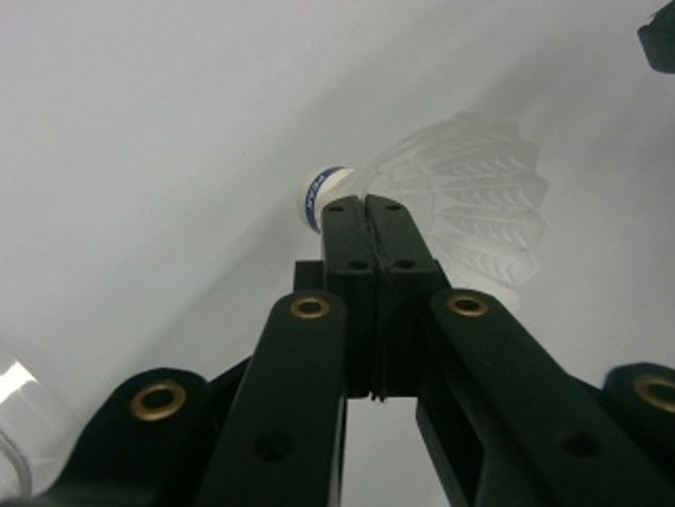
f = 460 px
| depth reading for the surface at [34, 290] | 18.7cm |
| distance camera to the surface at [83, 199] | 20.6cm |
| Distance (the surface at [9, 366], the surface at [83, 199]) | 7.6cm |
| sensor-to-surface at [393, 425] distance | 18.8cm |
